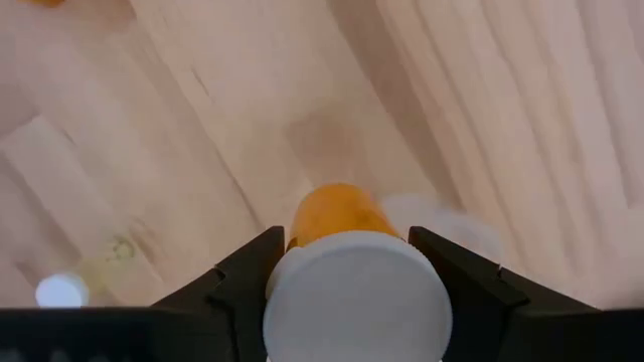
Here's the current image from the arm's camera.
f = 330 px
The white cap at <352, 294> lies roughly 3.2 cm from the fingertips.
